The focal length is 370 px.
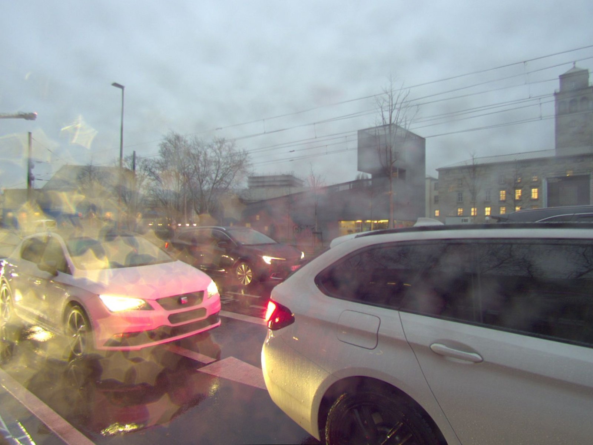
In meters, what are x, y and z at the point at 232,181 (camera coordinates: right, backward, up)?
(-13.47, -76.94, 8.40)

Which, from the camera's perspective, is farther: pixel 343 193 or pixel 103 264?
pixel 343 193

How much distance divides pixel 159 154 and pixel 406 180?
138 feet

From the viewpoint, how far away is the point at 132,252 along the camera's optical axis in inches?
243

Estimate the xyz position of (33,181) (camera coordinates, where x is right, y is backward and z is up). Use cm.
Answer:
(-2371, -3256, 359)

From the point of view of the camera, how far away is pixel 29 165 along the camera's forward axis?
3274 cm

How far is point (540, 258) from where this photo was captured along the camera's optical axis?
1.73 m

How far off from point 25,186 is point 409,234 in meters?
35.3

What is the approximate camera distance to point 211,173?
72.7m

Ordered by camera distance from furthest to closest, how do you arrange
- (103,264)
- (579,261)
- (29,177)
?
(29,177) > (103,264) > (579,261)

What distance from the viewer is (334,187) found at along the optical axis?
157 ft

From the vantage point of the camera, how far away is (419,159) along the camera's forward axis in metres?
48.3

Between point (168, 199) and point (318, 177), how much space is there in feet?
177

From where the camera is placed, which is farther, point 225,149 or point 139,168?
point 225,149

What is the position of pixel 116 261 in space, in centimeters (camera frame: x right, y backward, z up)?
(-290, -585, -61)

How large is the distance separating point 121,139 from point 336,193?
31.7 meters

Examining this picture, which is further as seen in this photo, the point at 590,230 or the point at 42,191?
the point at 42,191

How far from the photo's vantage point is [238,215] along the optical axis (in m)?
60.1

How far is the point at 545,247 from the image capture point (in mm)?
1757

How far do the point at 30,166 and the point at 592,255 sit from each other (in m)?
40.7

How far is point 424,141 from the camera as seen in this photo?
49603 millimetres

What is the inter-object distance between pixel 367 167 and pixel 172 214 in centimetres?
3337

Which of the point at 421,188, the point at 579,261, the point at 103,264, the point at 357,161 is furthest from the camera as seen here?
the point at 421,188
